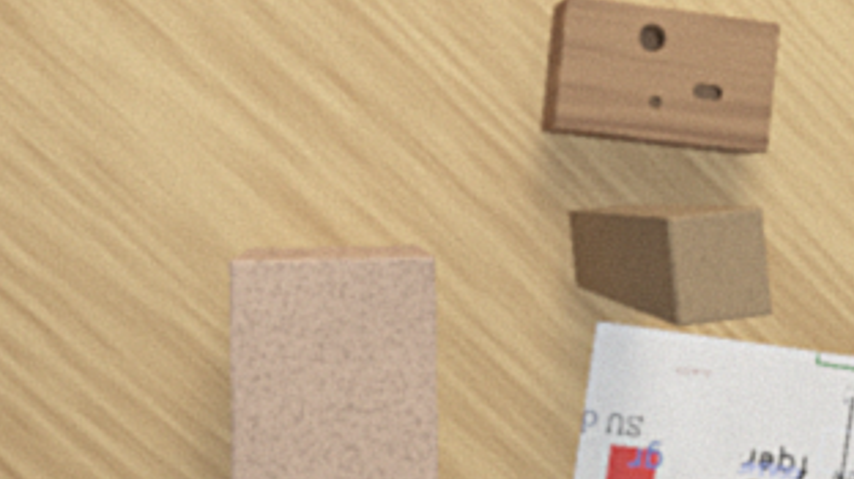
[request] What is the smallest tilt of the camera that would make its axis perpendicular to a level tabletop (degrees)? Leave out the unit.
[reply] 6
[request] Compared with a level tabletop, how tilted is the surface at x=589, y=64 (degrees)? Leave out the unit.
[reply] 0
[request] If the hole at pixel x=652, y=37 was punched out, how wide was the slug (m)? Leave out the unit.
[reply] 0.010
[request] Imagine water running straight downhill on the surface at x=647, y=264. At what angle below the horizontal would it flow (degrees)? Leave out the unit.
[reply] 90
